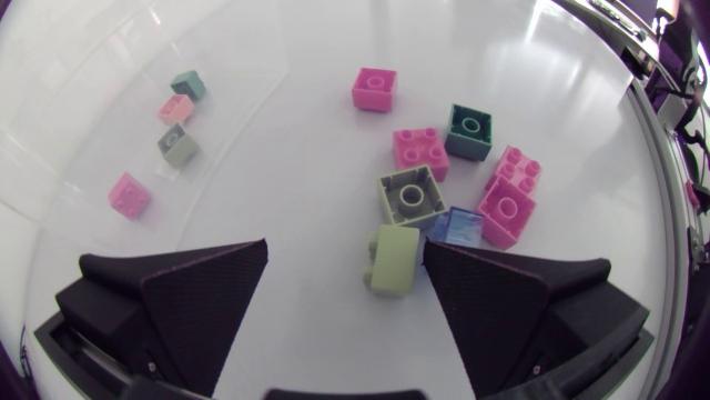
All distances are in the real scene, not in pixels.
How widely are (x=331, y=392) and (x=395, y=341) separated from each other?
0.048 meters

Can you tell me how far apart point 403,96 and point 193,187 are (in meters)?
0.196

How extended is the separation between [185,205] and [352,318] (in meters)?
0.155

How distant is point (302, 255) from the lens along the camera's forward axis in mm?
147

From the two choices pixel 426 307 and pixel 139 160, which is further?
pixel 139 160

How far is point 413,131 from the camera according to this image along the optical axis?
0.161m

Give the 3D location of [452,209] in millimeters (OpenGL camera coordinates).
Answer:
(57, -15, -124)

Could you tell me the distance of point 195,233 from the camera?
0.533 ft

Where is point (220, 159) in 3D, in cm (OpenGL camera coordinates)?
(-10.6, 1.9, -19.6)

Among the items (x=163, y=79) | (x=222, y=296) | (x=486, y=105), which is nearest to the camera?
(x=222, y=296)

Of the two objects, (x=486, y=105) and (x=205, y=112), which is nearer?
(x=486, y=105)

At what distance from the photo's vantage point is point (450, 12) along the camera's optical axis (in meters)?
0.297

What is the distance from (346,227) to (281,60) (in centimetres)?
21.3

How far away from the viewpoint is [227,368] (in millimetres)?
112

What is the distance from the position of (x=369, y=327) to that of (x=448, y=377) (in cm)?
5.6

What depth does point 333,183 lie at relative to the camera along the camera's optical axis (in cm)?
17.0

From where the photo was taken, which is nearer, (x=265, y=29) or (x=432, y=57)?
(x=432, y=57)

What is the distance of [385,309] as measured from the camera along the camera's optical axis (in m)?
0.125

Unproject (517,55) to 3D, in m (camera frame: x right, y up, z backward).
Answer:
(0.217, 0.158, -0.231)

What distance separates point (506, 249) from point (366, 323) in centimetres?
9.3

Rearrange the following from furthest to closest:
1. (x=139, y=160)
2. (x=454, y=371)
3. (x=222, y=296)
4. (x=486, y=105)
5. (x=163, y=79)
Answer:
(x=163, y=79) → (x=139, y=160) → (x=486, y=105) → (x=454, y=371) → (x=222, y=296)

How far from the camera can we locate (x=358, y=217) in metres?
0.156

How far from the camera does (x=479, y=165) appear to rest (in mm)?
163
